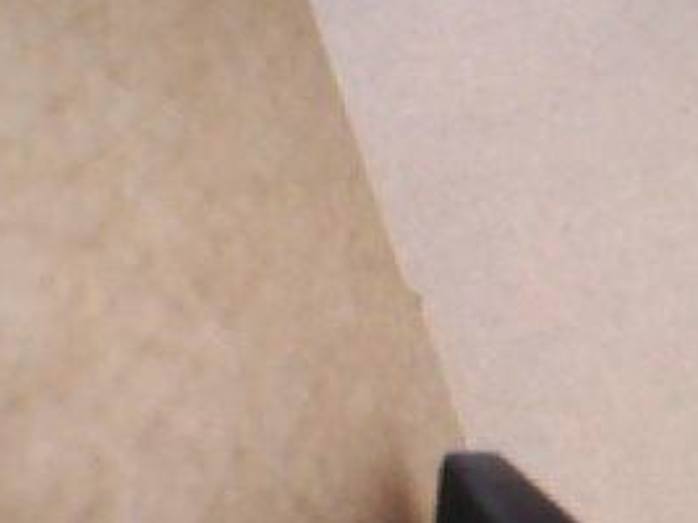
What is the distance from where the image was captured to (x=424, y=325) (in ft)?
0.573

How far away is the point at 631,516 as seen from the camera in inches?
7.39

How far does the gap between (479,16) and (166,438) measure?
0.324 ft

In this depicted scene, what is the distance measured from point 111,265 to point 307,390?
35mm

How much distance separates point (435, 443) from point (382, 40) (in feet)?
0.171

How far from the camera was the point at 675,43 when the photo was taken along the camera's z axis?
180mm

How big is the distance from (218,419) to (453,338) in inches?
3.26

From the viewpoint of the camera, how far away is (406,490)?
13.9 cm

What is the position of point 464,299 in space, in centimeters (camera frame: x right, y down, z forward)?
(1.5, 0.5, 17.8)

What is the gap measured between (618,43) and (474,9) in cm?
2.0

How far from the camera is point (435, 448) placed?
0.159m

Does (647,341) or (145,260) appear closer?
(145,260)

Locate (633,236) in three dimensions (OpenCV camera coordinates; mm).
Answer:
(38, -3, 182)

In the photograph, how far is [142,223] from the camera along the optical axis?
0.313 ft

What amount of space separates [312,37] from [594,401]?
64 mm

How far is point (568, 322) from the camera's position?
18.2 cm

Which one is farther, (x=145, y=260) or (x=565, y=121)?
(x=565, y=121)

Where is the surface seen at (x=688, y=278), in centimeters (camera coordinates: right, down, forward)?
(4.6, 0.2, 18.5)

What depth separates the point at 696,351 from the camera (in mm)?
187

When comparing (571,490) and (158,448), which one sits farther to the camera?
(571,490)

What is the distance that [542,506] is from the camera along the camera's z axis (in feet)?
0.354
